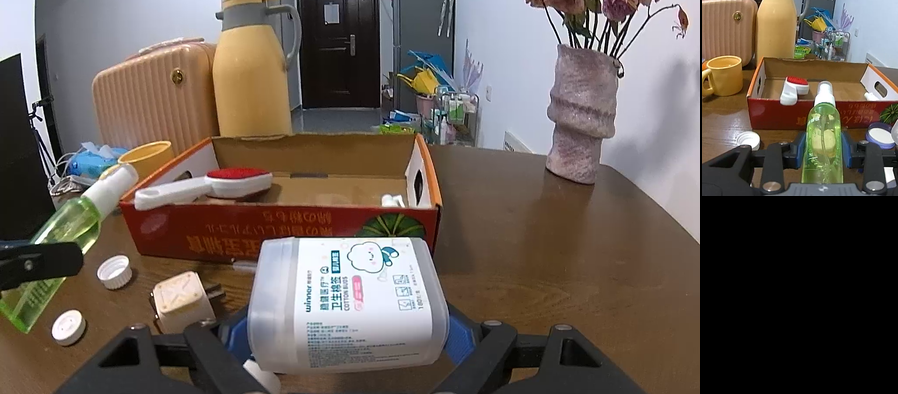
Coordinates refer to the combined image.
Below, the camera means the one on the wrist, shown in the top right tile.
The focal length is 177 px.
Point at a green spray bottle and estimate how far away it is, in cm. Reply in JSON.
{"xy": [823, 135], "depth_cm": 13.5}
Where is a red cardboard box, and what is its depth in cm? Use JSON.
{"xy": [777, 116], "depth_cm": 30.5}
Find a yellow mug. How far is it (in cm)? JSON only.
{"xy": [721, 76], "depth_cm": 36.6}
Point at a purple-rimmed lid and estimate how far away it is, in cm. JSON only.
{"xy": [881, 135], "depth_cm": 34.6}
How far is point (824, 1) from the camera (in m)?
2.81
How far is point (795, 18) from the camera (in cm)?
53.9
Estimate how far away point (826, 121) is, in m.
0.15
